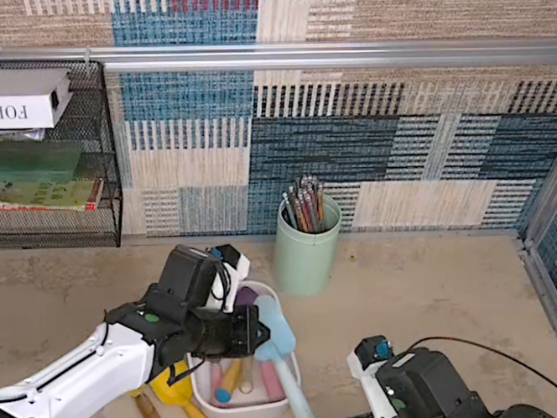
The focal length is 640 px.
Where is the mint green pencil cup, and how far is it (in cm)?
(303, 259), 109.0 cm
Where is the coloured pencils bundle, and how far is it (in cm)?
(304, 199), 104.7 cm
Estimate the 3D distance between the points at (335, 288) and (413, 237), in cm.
21.4
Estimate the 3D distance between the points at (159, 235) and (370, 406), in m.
0.673
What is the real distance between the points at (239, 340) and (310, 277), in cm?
35.7
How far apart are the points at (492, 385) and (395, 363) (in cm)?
50.1
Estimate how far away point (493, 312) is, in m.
1.124
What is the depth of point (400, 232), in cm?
127.2
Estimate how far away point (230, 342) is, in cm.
80.6
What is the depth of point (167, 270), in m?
0.725
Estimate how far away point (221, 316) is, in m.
0.810
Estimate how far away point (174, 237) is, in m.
1.264
